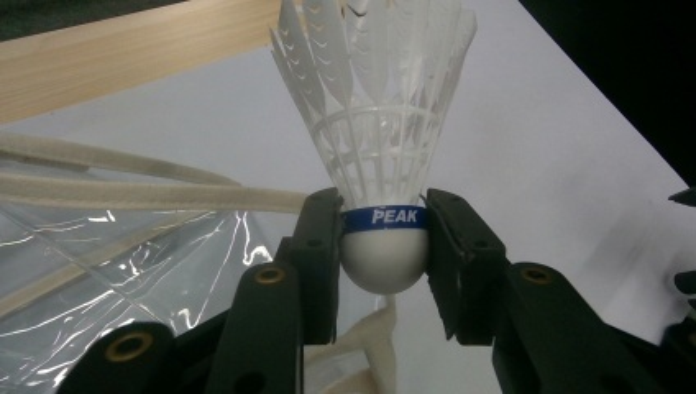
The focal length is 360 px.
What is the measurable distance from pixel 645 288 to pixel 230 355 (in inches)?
19.58

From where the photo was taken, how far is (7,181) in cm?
11.3

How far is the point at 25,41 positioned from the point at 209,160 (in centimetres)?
20.6

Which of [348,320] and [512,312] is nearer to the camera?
[512,312]

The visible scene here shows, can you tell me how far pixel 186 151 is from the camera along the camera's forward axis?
0.313m

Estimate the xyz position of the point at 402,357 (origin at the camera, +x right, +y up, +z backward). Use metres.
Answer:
(0.046, -0.134, -0.298)

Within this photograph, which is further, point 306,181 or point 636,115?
point 636,115

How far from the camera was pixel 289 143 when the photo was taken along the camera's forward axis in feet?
1.127

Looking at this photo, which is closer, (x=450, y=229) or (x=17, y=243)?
(x=450, y=229)

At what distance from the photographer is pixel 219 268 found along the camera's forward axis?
0.284 meters

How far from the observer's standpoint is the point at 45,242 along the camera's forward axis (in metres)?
0.257

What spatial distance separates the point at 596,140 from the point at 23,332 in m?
0.609

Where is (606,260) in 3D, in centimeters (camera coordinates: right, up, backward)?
(28.9, -7.1, -39.6)

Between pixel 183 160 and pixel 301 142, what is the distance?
10.8cm

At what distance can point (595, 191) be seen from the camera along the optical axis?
0.428 m

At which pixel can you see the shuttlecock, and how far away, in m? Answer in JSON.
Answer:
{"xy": [383, 247], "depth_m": 0.089}

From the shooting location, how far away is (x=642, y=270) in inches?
15.90

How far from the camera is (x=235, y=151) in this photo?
32.6 cm
